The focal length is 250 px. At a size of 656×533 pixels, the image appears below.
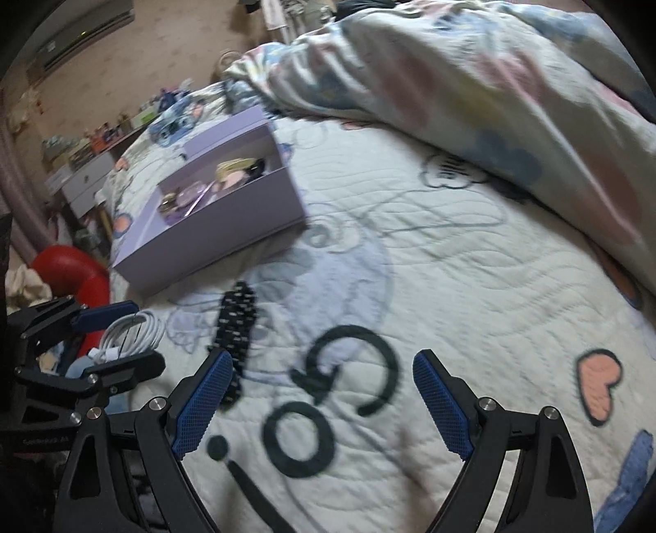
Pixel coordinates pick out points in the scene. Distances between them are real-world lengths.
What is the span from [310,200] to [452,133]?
20.3 cm

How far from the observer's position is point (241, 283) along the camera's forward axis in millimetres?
201

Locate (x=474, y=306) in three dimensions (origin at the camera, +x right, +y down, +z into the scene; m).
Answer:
(0.111, 0.019, 0.161)

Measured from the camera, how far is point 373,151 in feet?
1.01

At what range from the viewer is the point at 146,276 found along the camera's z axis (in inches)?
9.06

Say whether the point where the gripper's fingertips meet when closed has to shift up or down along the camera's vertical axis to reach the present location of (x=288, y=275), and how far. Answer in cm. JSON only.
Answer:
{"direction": "up", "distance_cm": 4.1}

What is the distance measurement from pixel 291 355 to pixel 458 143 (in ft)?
1.00

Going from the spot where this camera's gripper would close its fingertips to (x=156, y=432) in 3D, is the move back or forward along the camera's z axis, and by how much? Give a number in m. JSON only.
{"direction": "back", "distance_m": 0.075}

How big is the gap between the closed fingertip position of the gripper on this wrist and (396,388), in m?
0.06

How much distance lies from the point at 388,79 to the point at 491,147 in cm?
20.2

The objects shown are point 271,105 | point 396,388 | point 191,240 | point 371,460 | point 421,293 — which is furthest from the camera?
point 271,105

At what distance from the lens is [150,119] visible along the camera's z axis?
1.11 metres

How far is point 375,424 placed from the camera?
0.13 meters

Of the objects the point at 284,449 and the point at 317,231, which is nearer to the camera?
the point at 284,449

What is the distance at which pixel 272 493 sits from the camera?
108 mm

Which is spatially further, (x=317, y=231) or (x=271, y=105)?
(x=271, y=105)

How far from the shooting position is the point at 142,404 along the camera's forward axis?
15.5cm

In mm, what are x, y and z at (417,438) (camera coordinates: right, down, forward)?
(55, 93, 120)

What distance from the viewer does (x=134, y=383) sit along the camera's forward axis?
0.10 metres

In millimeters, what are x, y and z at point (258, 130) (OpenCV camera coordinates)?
(-103, -239, 344)

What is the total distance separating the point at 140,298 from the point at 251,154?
0.920ft

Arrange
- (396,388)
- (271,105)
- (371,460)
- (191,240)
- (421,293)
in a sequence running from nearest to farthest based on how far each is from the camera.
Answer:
(371,460) → (396,388) → (421,293) → (191,240) → (271,105)

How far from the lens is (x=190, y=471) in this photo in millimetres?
118

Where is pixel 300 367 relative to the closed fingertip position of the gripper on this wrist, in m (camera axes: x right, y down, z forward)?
(-0.017, 0.024, 0.037)

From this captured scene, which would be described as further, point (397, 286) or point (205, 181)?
point (205, 181)

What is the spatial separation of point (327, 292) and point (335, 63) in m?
0.47

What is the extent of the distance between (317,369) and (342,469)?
0.229 ft
